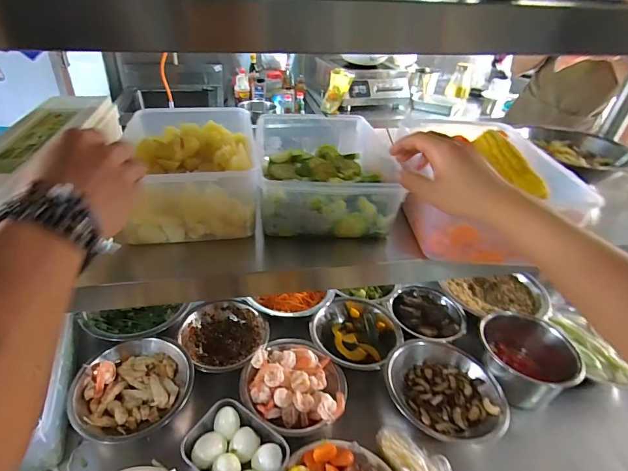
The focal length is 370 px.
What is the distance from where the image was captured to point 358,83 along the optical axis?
6.186 feet

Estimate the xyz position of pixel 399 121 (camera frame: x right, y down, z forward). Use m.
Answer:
(0.444, -0.602, 1.996)

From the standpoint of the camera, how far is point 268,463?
0.51 m

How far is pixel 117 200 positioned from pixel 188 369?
1.282ft

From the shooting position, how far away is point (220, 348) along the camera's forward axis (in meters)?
0.69

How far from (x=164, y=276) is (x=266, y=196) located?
0.19 meters

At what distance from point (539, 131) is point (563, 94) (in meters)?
0.77

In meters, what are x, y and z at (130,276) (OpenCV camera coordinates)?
(-0.280, 0.063, 0.534)

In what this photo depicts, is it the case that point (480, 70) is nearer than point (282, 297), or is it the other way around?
point (282, 297)

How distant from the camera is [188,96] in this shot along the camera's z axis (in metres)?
2.04

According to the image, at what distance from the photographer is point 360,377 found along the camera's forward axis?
2.141 ft

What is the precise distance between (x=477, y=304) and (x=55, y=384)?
2.507 ft

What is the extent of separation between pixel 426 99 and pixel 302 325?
1720mm

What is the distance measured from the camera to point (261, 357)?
2.037 ft

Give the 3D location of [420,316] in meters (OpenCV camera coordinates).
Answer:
(0.214, 0.164, 0.771)

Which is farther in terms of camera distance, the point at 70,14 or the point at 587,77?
the point at 587,77

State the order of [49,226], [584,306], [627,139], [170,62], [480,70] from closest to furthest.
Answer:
[49,226] → [584,306] → [627,139] → [170,62] → [480,70]

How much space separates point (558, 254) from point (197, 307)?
59.3 centimetres

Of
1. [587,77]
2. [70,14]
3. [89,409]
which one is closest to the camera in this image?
[89,409]

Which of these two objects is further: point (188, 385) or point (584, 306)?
point (188, 385)

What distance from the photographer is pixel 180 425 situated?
23.79 inches

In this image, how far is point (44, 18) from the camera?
2.142ft

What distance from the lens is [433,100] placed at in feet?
6.75
